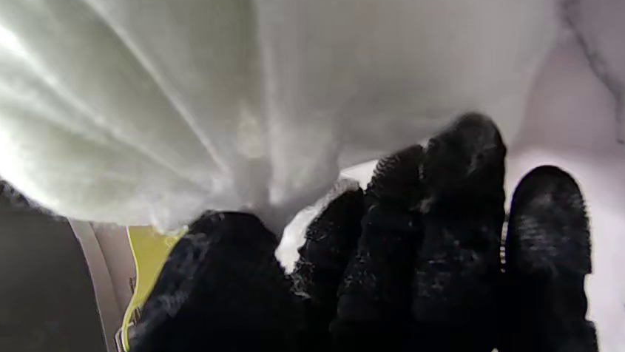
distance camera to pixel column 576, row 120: 137 mm
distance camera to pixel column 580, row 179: 145 mm
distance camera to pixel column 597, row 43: 120 mm
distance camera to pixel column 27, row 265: 762 mm
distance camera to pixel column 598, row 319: 167 mm
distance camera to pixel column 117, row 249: 777 mm
